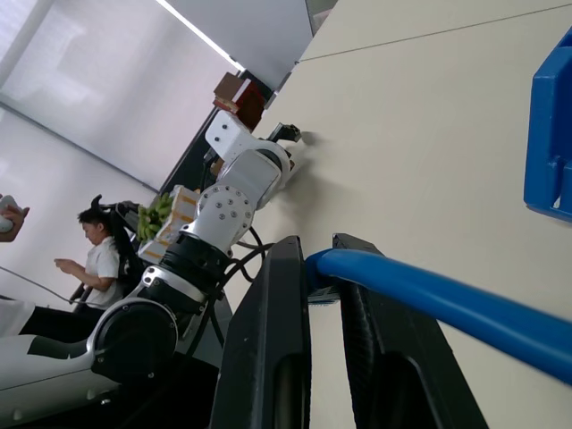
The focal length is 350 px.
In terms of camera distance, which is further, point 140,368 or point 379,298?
point 140,368

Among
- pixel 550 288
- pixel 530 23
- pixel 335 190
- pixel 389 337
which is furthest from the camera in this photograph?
pixel 335 190

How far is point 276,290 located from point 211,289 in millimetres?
285

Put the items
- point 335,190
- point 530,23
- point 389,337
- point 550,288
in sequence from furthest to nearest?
point 335,190 > point 530,23 > point 550,288 > point 389,337

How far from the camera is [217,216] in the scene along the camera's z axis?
350mm

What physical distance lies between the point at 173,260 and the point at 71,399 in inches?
5.50

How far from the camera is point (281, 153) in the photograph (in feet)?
1.380

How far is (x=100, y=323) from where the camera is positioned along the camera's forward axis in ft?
0.944

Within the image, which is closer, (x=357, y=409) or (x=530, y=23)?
(x=357, y=409)

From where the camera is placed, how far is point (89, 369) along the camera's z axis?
11.52 inches

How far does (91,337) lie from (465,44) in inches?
16.51

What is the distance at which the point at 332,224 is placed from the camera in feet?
1.153

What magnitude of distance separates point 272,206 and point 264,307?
410 mm

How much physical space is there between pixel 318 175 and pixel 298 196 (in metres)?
0.037

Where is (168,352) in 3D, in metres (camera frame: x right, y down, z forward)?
(-0.097, 0.119, 0.302)

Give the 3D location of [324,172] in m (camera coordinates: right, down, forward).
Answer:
(0.050, -0.049, 0.410)

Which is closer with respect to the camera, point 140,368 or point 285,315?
point 285,315

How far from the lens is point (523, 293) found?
190 mm

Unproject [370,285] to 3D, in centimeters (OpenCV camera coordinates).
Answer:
(1.6, 1.3, 6.3)

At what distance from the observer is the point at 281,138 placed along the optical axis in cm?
47.6

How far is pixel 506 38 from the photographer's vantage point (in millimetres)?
286

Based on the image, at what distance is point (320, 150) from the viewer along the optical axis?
1.456ft

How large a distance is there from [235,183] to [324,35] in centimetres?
42.8
